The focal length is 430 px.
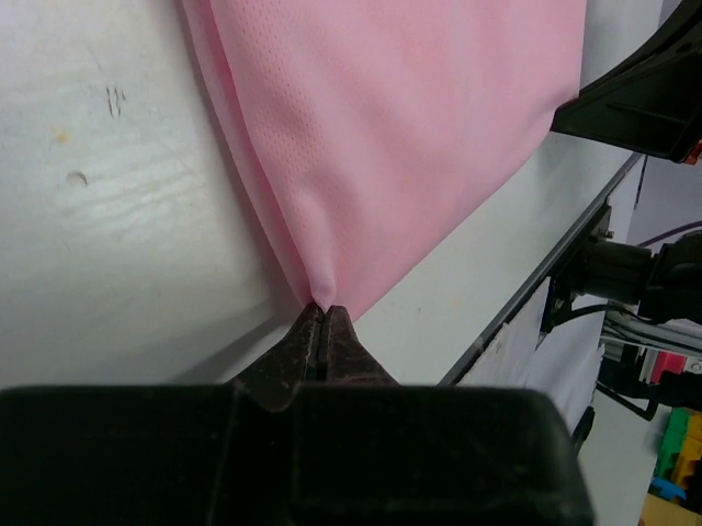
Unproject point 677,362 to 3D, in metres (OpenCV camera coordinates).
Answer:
(1.063, 0.302, 1.352)

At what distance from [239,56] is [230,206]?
1.64 inches

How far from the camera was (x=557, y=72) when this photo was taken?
0.26 m

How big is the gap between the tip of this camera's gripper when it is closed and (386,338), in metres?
0.07

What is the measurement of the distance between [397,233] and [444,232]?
44 mm

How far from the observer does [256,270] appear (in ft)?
0.47

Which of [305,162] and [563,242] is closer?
[305,162]

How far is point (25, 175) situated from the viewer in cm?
9.0

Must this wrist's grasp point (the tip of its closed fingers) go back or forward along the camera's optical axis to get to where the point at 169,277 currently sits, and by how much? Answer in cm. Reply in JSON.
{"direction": "back", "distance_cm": 2.9}

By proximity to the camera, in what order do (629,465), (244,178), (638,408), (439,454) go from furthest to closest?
(629,465), (638,408), (244,178), (439,454)

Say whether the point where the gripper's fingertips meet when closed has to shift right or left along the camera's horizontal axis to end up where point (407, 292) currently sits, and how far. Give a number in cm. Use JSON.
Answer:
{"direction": "right", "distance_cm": 3.8}

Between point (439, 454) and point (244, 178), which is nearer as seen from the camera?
point (439, 454)

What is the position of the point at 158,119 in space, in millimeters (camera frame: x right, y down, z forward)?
(-46, -37, 107)

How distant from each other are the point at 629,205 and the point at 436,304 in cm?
56.7

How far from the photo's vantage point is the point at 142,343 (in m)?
0.12

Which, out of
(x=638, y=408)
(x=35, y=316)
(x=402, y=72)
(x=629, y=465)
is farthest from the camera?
(x=629, y=465)

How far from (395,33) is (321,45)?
4.0cm

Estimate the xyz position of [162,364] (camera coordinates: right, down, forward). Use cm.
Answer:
(-5.3, 2.8, 12.5)

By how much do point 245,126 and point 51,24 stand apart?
0.158 ft

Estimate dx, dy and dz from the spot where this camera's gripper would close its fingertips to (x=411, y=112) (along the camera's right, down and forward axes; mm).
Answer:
(31, -75, 11)

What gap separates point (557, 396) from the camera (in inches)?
24.68

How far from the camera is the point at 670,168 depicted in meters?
0.62

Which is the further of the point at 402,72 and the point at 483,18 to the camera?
the point at 483,18

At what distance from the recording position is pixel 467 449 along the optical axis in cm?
3.1

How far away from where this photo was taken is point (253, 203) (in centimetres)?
13.2

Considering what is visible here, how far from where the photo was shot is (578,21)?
0.26m

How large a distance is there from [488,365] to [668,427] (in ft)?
9.65
